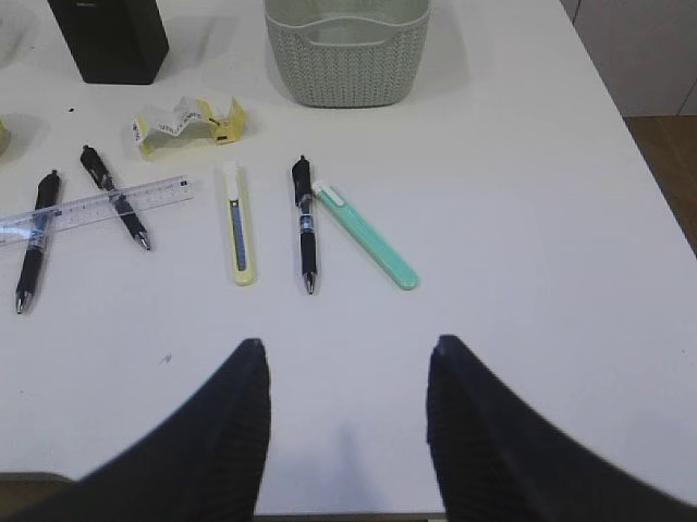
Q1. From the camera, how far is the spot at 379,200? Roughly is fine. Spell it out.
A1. Forty-five centimetres.

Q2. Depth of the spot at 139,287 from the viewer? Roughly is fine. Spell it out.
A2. Forty centimetres.

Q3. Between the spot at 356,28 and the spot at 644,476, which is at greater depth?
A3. The spot at 356,28.

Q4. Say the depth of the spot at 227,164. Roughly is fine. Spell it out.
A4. Forty-seven centimetres.

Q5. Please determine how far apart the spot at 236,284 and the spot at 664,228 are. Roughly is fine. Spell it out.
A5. Thirty-three centimetres.

